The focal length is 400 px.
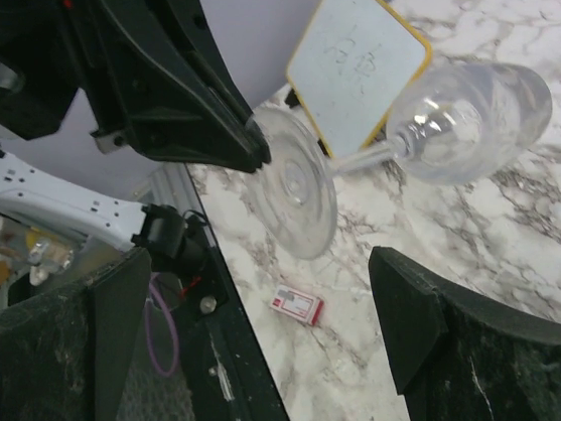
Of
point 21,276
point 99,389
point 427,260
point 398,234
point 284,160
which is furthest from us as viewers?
point 21,276

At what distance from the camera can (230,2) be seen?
0.692m

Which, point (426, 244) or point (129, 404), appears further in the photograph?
point (129, 404)

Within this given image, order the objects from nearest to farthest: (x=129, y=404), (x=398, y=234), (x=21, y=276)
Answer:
(x=398, y=234) → (x=129, y=404) → (x=21, y=276)

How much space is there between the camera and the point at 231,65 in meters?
0.774

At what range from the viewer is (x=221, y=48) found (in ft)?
2.435

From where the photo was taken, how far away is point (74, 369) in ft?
0.298

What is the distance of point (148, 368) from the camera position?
0.626 meters

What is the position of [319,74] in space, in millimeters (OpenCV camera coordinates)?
(66, -231, 667)

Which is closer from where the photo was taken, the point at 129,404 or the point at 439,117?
the point at 439,117

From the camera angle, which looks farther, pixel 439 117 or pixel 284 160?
pixel 439 117

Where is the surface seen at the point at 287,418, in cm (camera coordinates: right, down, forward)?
(0.9, 25.6, 49.0)

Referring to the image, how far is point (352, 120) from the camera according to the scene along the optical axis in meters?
0.584

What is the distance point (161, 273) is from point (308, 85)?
424 millimetres

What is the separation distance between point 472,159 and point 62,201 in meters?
0.491

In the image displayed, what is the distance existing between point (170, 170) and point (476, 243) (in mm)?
609

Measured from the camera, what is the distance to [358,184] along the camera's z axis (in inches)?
23.62

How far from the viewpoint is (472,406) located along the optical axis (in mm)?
75

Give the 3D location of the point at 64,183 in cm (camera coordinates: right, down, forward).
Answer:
(-28.6, -3.5, 52.0)

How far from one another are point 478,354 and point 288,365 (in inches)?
18.99

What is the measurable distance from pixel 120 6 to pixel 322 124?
19.35 inches

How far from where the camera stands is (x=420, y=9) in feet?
2.340

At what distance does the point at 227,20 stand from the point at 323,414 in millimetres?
652
